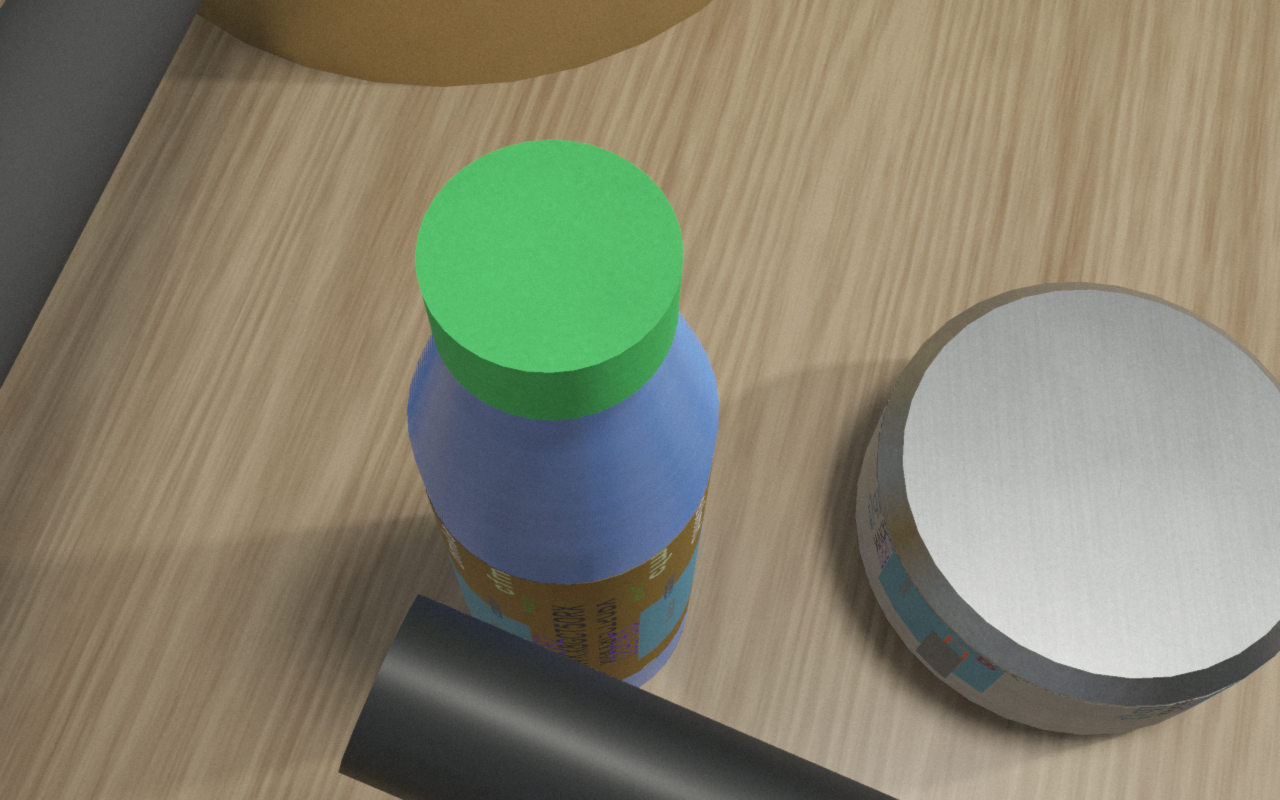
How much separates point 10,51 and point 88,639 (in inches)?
5.58

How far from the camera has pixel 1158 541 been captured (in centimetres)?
25.2

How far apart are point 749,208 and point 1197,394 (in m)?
0.108

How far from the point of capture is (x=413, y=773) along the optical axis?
0.150 metres

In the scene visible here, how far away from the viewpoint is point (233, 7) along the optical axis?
0.325m

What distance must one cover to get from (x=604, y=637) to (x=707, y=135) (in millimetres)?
145

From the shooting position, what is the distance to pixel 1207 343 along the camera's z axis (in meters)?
0.268

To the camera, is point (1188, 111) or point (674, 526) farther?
point (1188, 111)

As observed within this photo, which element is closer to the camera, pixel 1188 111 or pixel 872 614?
pixel 872 614

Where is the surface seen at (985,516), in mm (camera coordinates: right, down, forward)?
(63, 21, 253)

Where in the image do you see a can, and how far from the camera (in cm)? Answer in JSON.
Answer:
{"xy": [1078, 508], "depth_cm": 25.4}

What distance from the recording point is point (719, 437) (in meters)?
0.297

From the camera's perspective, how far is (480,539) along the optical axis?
0.189 meters

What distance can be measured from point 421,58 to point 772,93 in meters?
0.084

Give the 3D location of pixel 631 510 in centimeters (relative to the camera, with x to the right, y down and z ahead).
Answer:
(-0.1, 1.4, 18.2)

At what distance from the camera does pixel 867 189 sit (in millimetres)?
323

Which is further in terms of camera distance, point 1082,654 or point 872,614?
point 872,614

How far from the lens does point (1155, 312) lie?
27.1 centimetres
